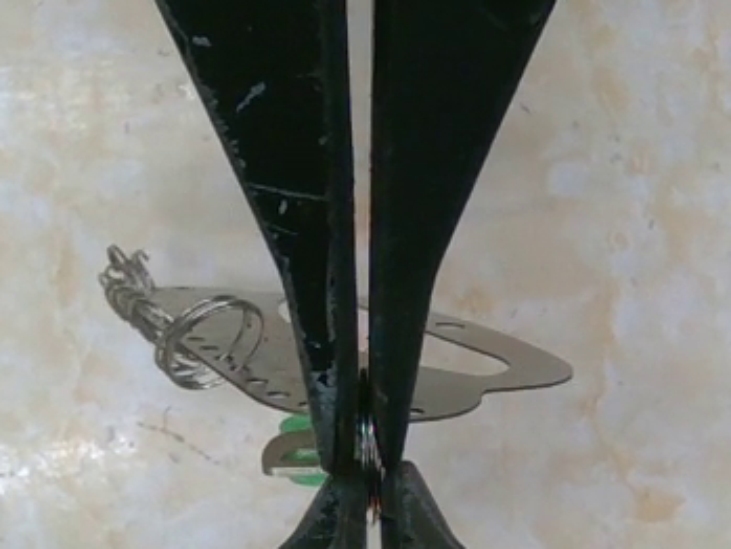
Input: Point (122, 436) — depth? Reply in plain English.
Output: Roughly 32.8 cm from the viewpoint.
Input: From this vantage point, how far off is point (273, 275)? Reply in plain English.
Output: I'd say 32.5 cm.
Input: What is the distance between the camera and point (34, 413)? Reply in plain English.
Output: 32.4 cm from the camera.
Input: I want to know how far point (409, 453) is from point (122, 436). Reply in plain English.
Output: Around 10.6 cm.
